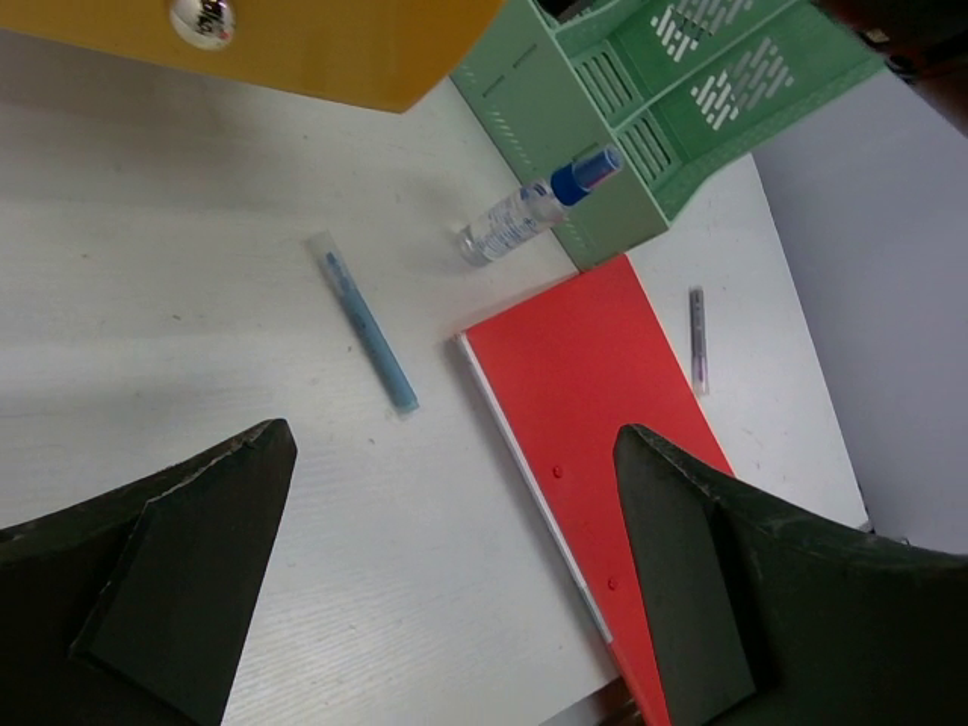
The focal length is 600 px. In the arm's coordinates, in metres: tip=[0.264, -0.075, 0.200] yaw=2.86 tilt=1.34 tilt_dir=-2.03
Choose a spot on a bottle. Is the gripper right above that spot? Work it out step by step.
Bottle: pixel (539, 204)
Spot straight below the gripper: (230, 518)
Gap right in the image ≈ 0.131 m
Gap up in the image ≈ 0.194 m
Image right, in the arm's axes = (cos(yaw), sin(yaw)) = (cos(2.86), sin(2.86)) = (-0.961, 0.278)
Image up, in the arm's axes = (-sin(yaw), cos(yaw)) = (-0.278, -0.961)
Move = gap right * image right + gap up * image up = 0.131 * (-0.961, 0.278) + 0.194 * (-0.278, -0.961) = (-0.180, -0.150) m
Goal = tip + move = (0.264, -0.075) + (-0.180, -0.150) = (0.084, -0.225) m
Length of the move = sqrt((-0.180)^2 + (-0.150)^2) = 0.234 m
Lined up (within 0.02 m)? 0.234 >= 0.02, so no
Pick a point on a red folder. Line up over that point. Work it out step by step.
Red folder: pixel (577, 363)
Spot straight below the gripper: (230, 518)
Gap right in the image ≈ 0.230 m
Gap up in the image ≈ 0.135 m
Image right, in the arm's axes = (cos(yaw), sin(yaw)) = (cos(2.86), sin(2.86)) = (-0.961, 0.278)
Image up, in the arm's axes = (-sin(yaw), cos(yaw)) = (-0.278, -0.961)
Move = gap right * image right + gap up * image up = 0.230 * (-0.961, 0.278) + 0.135 * (-0.278, -0.961) = (-0.259, -0.066) m
Goal = tip + move = (0.264, -0.075) + (-0.259, -0.066) = (0.005, -0.141) m
Length of the move = sqrt((-0.259)^2 + (-0.066)^2) = 0.267 m
Lined up already (within 0.02 m)? 0.267 >= 0.02, so no
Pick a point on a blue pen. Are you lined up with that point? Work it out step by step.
Blue pen: pixel (324, 250)
Spot straight below the gripper: (230, 518)
Gap right in the image ≈ 0.027 m
Gap up in the image ≈ 0.160 m
Image right, in the arm's axes = (cos(yaw), sin(yaw)) = (cos(2.86), sin(2.86)) = (-0.961, 0.278)
Image up, in the arm's axes = (-sin(yaw), cos(yaw)) = (-0.278, -0.961)
Move = gap right * image right + gap up * image up = 0.027 * (-0.961, 0.278) + 0.160 * (-0.278, -0.961) = (-0.070, -0.146) m
Goal = tip + move = (0.264, -0.075) + (-0.070, -0.146) = (0.194, -0.221) m
Length of the move = sqrt((-0.070)^2 + (-0.146)^2) = 0.162 m
Lined up (within 0.02 m)? 0.162 >= 0.02, so no
